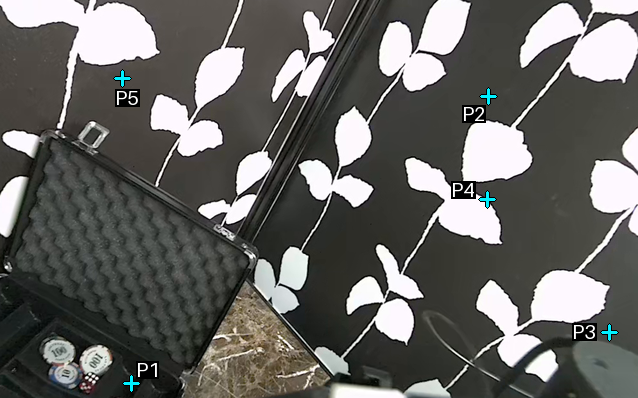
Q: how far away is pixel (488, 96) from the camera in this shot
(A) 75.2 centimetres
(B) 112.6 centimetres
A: A
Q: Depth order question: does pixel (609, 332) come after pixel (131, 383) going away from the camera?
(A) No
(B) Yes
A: B
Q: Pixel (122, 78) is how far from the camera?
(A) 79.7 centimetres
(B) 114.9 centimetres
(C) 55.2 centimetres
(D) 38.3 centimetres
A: C
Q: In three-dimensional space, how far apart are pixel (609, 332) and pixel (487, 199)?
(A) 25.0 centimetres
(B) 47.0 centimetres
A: A
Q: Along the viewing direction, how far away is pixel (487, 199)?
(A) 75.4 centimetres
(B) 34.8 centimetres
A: A
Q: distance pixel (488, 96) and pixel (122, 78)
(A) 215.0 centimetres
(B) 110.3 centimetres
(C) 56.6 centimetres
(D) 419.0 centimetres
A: C
